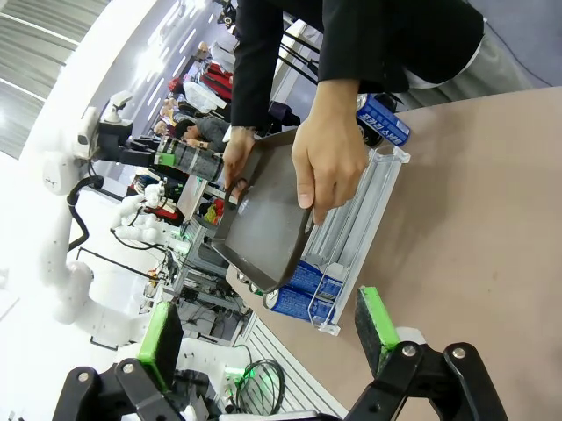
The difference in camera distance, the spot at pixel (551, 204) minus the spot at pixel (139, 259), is -2.89 m.
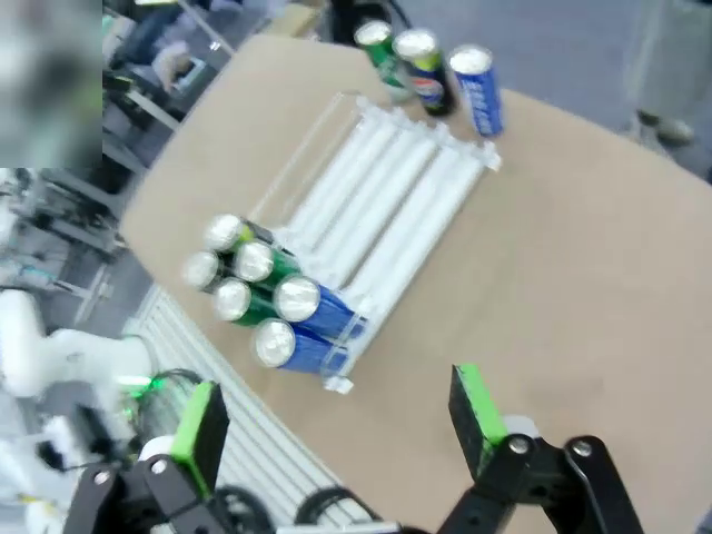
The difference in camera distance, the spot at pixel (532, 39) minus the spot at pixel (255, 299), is 1.07 m.
